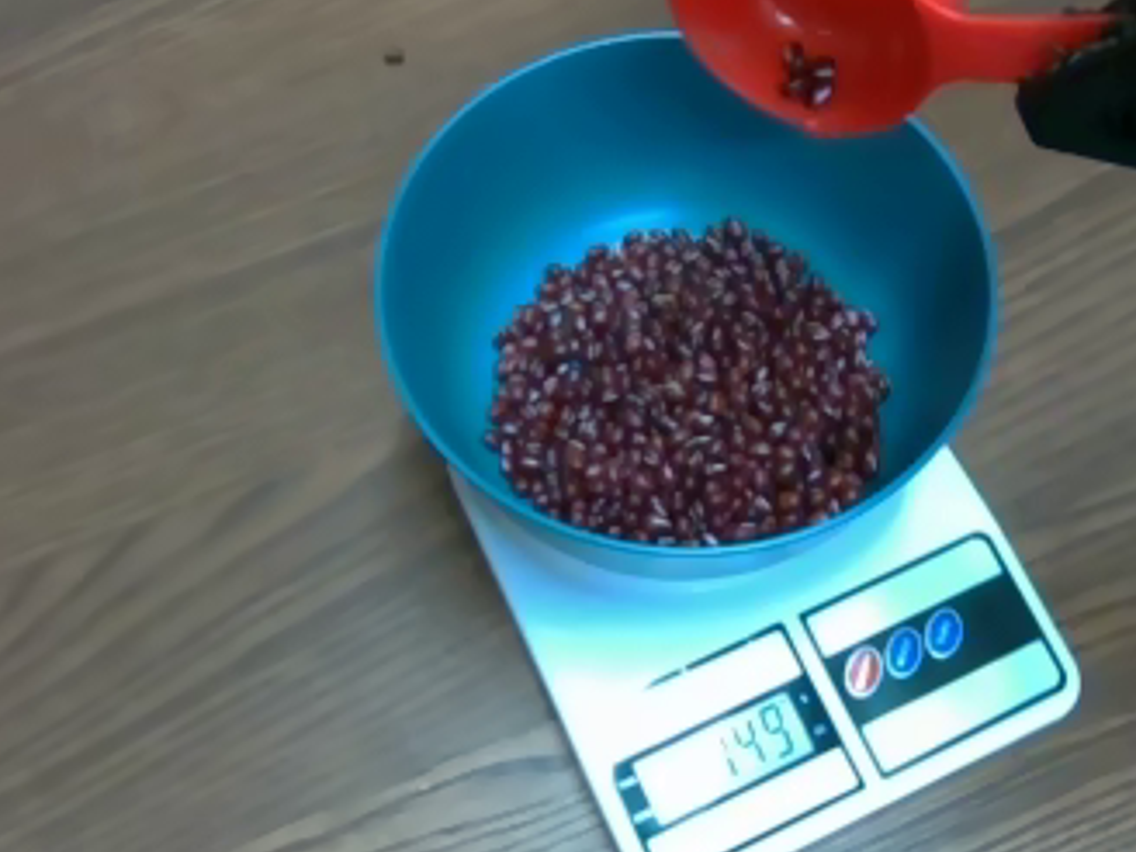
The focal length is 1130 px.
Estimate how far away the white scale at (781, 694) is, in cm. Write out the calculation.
True size: about 15.1 cm
Opposite edges: (553, 701), (974, 491)
Apparent size = sqrt((974 - 553)^2 + (701 - 491)^2) = 470 px
Distance from the camera = focal length * true size / apparent size = 1130 * 15.1 / 470 = 36.3 cm
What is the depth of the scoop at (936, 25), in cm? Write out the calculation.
True size: about 9.2 cm
Opposite edges: (680, 25), (1110, 25)
Apparent size = 1110 - 680 = 430 px
Distance from the camera = focal length * true size / apparent size = 1130 * 9.2 / 430 = 24.2 cm
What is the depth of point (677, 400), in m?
0.341
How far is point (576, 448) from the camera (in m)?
0.338
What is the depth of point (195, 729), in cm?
36.0
